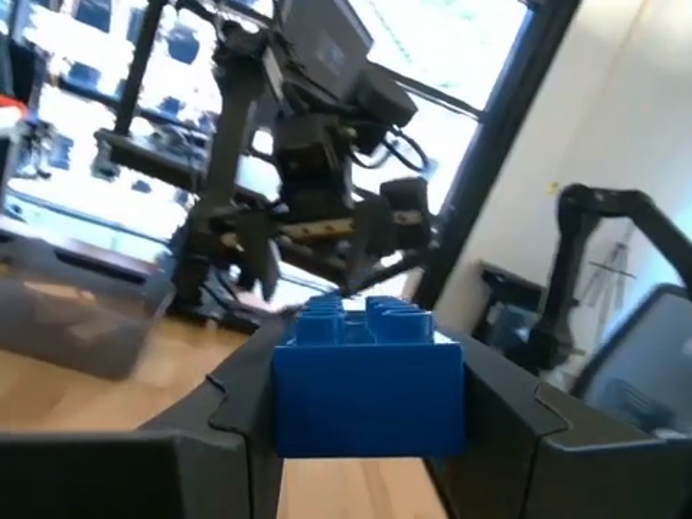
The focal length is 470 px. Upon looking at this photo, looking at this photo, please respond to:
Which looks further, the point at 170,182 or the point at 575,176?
the point at 575,176

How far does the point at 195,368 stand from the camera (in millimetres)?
602

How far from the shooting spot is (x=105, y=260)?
73.5 cm

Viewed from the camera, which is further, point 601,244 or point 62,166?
point 601,244

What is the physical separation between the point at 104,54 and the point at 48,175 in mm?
1112

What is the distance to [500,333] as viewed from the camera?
394.3 centimetres

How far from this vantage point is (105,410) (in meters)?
0.463

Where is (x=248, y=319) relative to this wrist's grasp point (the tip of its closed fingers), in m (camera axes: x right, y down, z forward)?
(-0.161, 0.077, 0.635)

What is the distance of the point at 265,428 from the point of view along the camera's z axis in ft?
0.237

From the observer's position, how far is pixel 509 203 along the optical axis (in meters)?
3.612

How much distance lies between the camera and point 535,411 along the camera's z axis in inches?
2.62

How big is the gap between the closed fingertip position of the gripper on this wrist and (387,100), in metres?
0.348

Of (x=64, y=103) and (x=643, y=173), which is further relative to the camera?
(x=643, y=173)

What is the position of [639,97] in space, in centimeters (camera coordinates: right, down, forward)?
(198.1, -109.9, 328.5)

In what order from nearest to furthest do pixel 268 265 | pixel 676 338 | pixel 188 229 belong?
pixel 268 265 < pixel 188 229 < pixel 676 338

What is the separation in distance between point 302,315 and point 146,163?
3.868ft

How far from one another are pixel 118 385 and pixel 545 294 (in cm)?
70.6

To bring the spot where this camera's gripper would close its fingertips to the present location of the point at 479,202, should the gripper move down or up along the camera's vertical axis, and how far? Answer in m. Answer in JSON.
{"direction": "up", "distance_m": 0.108}

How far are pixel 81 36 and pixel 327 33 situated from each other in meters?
2.704

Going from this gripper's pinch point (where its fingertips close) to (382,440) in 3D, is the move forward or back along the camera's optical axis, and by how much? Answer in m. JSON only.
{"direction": "back", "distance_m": 0.030}

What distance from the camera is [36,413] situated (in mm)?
421

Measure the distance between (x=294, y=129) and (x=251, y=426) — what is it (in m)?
0.346

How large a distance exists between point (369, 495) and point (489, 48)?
384.9 cm

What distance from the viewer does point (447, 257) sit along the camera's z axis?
0.762m

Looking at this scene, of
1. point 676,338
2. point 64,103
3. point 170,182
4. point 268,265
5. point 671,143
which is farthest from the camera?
point 671,143

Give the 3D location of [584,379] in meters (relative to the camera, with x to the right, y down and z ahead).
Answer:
(0.910, 0.462, 1.836)

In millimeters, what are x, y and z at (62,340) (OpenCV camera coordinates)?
(-309, 89, 484)
